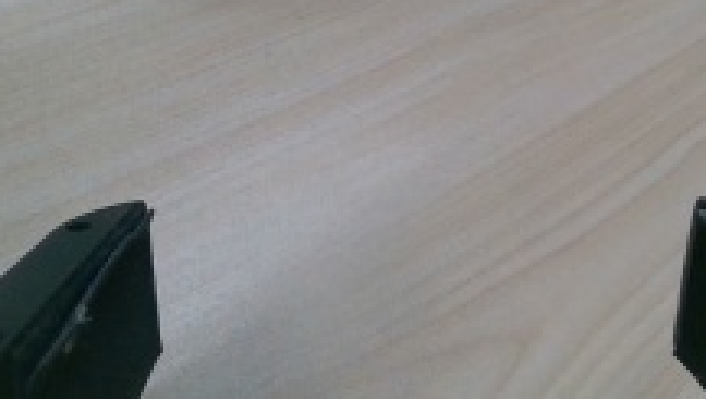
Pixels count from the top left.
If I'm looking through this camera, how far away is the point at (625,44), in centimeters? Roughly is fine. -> It's roughly 22 cm from the lens.
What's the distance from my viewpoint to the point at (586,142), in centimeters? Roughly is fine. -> Its depth is about 19 cm.
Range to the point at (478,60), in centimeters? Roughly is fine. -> 20 cm from the camera.
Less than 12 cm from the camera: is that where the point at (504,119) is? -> no
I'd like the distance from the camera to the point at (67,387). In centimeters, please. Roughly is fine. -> It's about 7 cm away.
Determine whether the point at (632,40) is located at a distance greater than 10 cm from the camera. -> yes
